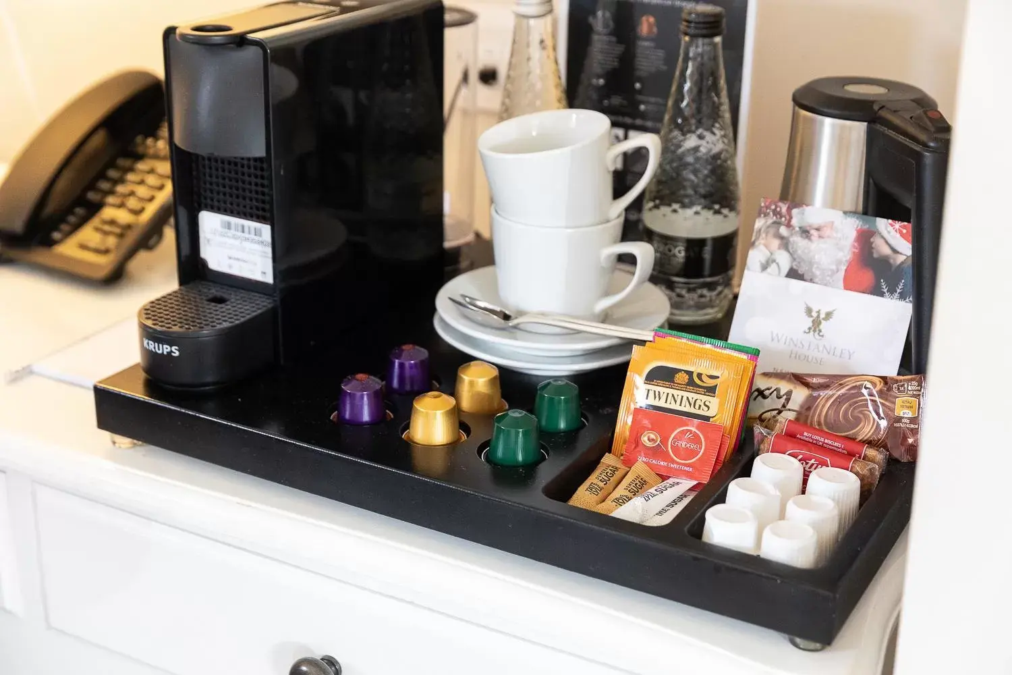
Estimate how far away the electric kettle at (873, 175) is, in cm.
79.3
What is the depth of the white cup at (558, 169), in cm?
81.6
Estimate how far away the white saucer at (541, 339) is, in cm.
87.5
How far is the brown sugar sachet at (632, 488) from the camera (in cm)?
69.6
